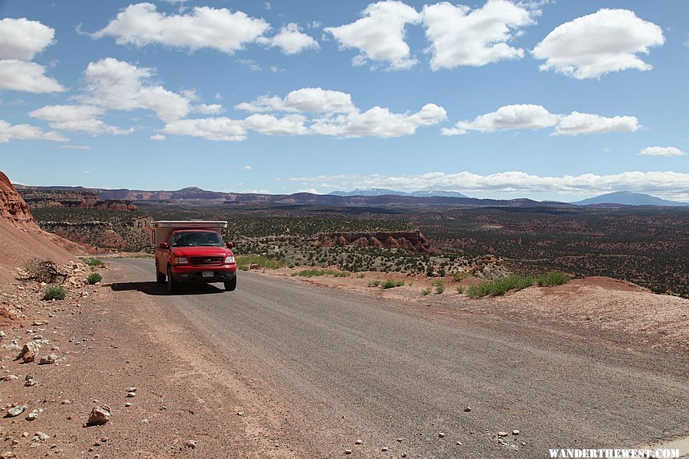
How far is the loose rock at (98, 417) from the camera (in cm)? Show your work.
Edges: (88, 415), (111, 415)
True span ≈ 22.1 cm
Span in the image = 111 − 88 = 23 px
Focal length ≈ 490 px
Distance = focal length × true span ÷ span in the image = 490 × 22.1 ÷ 23 = 470.8 cm
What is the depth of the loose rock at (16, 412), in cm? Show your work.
Edges: (5, 415), (27, 407)
True span ≈ 23.2 cm
Span in the image = √((27 − 5)² + (415 − 407)²) = 23 px
Distance = focal length × true span ÷ span in the image = 490 × 23.2 ÷ 23 = 494.3 cm
